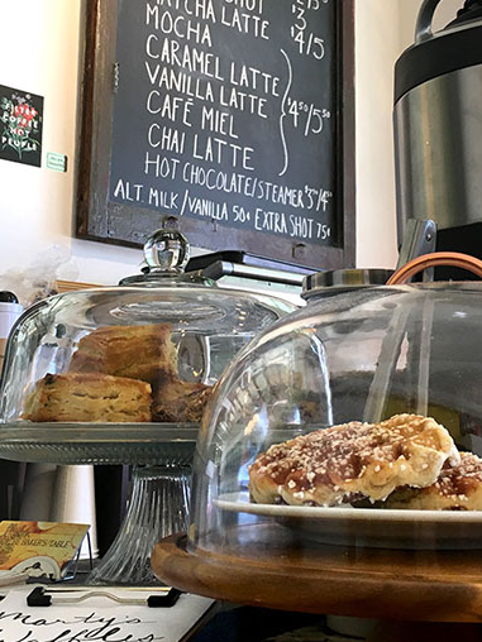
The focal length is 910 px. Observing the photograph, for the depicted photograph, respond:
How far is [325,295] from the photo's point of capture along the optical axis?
772 millimetres

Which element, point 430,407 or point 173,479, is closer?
point 430,407

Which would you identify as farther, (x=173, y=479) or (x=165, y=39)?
(x=165, y=39)

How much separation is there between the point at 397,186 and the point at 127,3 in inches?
47.4

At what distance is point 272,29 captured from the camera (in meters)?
2.60

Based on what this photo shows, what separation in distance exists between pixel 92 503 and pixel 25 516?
0.35 ft

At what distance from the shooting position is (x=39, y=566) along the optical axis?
36.2 inches

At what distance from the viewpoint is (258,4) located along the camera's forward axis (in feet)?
8.45

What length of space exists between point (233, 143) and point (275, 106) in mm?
218

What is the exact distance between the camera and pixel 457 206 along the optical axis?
116 cm

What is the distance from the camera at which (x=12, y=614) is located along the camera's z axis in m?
0.71

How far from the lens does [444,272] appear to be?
1029 millimetres

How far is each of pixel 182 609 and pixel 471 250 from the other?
603mm

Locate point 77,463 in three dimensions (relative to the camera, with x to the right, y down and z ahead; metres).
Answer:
(-0.15, 0.13, 0.87)

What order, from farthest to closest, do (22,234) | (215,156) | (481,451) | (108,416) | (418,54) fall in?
(215,156) > (22,234) > (418,54) > (108,416) > (481,451)

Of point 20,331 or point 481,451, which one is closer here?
point 481,451

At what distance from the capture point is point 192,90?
2.36 metres

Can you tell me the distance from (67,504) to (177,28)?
1405 mm

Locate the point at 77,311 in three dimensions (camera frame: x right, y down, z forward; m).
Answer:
(-0.17, -0.01, 0.96)

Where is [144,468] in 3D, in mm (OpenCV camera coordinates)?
(-93, 142, 897)

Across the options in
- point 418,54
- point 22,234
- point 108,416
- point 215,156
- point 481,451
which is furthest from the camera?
point 215,156

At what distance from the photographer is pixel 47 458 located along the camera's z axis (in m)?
0.85

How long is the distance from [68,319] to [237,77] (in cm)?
167
